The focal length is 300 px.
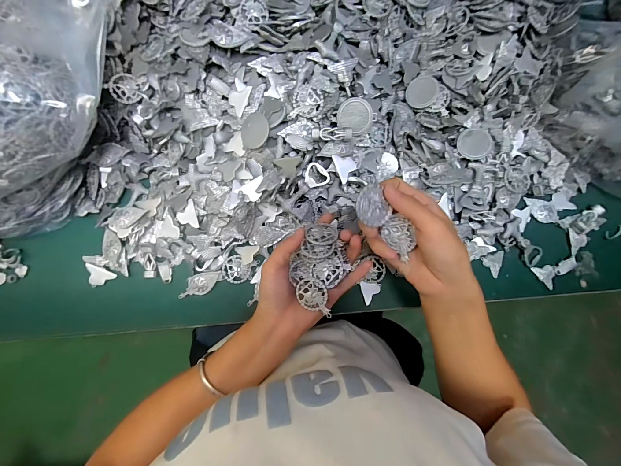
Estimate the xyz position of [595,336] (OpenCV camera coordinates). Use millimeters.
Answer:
(1071, 388, 1117)

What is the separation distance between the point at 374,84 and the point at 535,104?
0.676ft

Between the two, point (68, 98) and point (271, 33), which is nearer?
point (68, 98)

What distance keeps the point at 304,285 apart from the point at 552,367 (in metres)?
1.337

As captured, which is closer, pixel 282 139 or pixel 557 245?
pixel 282 139

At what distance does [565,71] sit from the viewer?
0.383 m

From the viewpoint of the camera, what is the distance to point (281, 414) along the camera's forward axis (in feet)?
0.649

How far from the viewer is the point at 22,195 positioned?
325mm

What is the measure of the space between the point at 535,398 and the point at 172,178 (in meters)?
1.544

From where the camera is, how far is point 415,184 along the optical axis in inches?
14.85

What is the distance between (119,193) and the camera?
0.384 m

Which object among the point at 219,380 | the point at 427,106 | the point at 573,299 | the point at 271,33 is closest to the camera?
the point at 219,380

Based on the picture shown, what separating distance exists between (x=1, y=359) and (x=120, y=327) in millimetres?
1019

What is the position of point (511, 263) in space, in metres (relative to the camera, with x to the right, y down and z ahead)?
(0.264, 0.039, 0.389)

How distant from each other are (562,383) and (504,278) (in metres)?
1.153

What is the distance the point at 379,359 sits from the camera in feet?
1.227

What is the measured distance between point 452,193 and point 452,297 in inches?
6.63

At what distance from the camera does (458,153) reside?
0.376 metres

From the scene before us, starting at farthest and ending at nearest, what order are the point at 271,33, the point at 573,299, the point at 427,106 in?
the point at 573,299, the point at 427,106, the point at 271,33

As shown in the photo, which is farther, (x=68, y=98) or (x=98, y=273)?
(x=98, y=273)

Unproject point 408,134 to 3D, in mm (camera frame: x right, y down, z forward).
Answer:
(123, -123, 372)

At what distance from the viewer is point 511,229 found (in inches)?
14.72

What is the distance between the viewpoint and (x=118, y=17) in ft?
1.171
